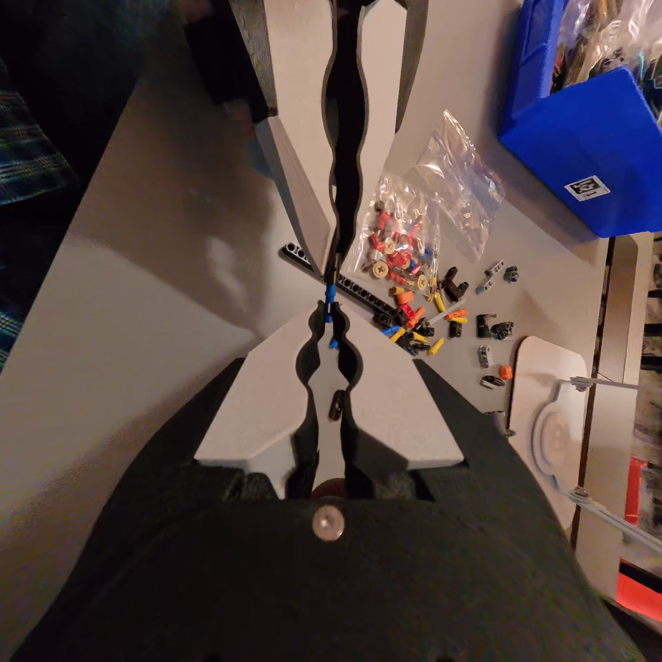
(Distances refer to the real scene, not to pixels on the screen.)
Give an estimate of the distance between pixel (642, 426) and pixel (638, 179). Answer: 351.6 cm
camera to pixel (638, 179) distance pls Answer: 29.9 cm
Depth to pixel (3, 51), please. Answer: 19.8 cm
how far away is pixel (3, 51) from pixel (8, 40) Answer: 0.9 cm
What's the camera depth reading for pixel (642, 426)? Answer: 253.4 cm
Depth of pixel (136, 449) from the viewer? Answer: 15.1 cm
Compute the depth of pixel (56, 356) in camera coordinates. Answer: 13.7 cm
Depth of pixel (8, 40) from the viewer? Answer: 19.8 cm
